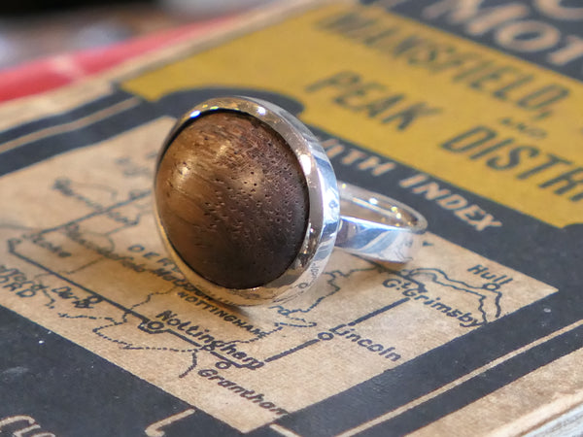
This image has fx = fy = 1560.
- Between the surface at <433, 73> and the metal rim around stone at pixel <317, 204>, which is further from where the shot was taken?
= surface at <433, 73>
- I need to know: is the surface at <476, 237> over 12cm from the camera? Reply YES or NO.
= YES.
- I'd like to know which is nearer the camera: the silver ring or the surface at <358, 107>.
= silver ring
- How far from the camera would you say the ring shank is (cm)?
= 17.2
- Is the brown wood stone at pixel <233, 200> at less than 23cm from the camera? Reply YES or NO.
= YES.
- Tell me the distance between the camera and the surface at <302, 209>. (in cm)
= 16.2
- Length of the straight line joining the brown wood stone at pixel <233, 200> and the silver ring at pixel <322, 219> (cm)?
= 0.9
